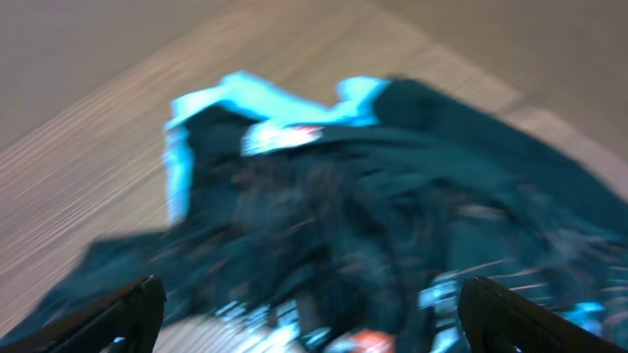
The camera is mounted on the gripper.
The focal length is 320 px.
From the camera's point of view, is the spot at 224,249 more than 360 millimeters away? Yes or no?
no
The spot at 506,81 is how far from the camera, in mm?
345 millimeters
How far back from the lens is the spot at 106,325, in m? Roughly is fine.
0.07 meters
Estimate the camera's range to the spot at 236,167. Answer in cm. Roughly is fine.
29 centimeters
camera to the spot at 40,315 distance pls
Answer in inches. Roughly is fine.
12 inches
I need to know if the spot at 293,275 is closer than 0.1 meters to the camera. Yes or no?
no
